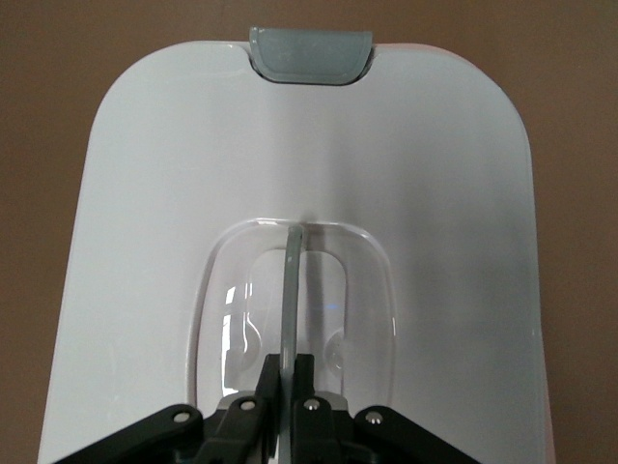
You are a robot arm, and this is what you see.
the grey clip_width:
3 cm
the grey clip estimated length:
6 cm
